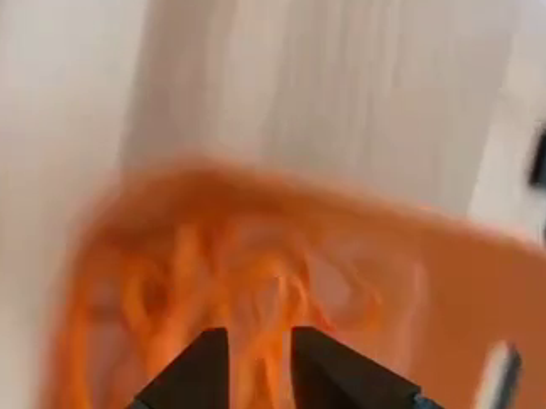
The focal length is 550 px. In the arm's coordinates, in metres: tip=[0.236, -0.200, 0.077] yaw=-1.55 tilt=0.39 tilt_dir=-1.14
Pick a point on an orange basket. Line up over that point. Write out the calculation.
Orange basket: at (229, 247)
Spot straight below the gripper: (155, 278)
Error right in the image: about 0.025 m
Error up in the image: about 0.009 m
Image right, in the arm's axes = (cos(yaw), sin(yaw)) = (cos(-1.55), sin(-1.55)) = (0.021, -1.000)
Image up, in the arm's axes = (-sin(yaw), cos(yaw)) = (1.000, 0.021)
Move = error right * image right + error up * image up = 0.025 * (0.021, -1.000) + 0.009 * (1.000, 0.021) = (0.010, -0.025) m
Target = tip + move = (0.236, -0.200) + (0.010, -0.025) = (0.246, -0.225) m
Length of the move = sqrt(0.010^2 + (-0.025)^2) = 0.027 m
Already lined up (within 0.02 m)? 0.027 >= 0.02, so no
